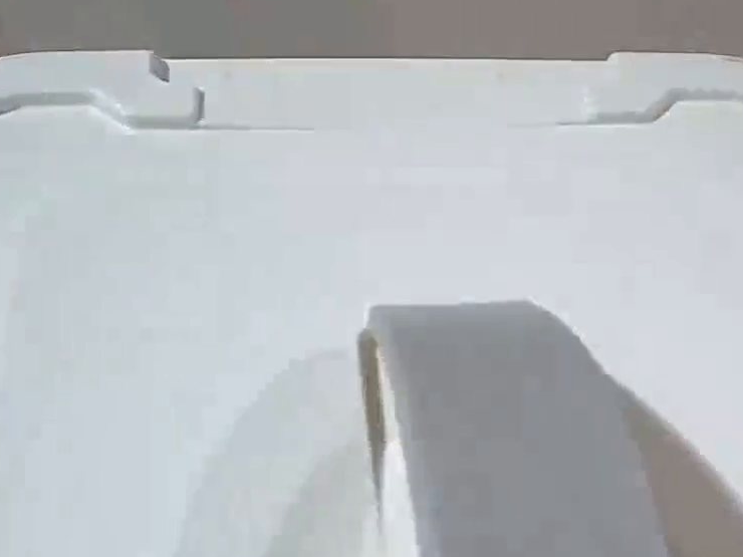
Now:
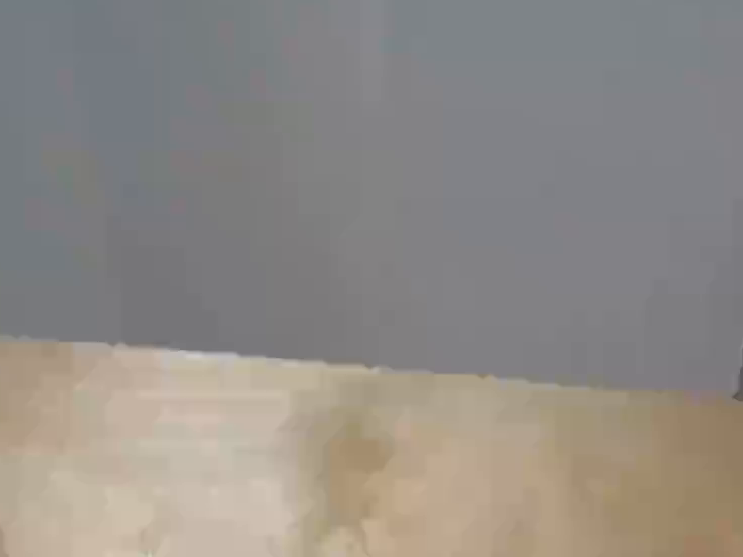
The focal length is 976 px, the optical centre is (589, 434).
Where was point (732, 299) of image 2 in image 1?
out of view
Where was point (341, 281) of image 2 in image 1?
[398, 51]
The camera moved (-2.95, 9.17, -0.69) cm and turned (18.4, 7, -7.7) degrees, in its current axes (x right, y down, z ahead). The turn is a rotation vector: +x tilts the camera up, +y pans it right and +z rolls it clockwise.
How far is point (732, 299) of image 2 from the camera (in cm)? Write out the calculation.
Same point in image 1: out of view, so can't triangulate
Depth ≈ 132.7 cm
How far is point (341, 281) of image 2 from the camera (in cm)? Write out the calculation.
Same point in image 1: (398, 51)
Lens distortion: too large to triangulate
Depth ≈ 148.2 cm
